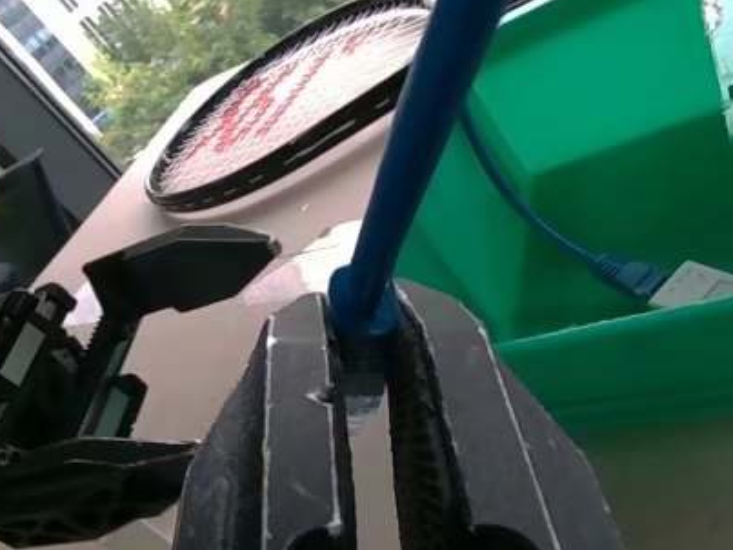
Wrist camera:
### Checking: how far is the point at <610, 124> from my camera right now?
I'd estimate 300 mm.

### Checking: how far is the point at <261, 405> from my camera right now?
I'd estimate 72 mm.

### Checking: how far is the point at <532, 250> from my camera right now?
I'd estimate 285 mm.

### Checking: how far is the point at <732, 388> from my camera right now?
I'd estimate 196 mm.

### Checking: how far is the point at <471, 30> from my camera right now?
I'd estimate 65 mm.

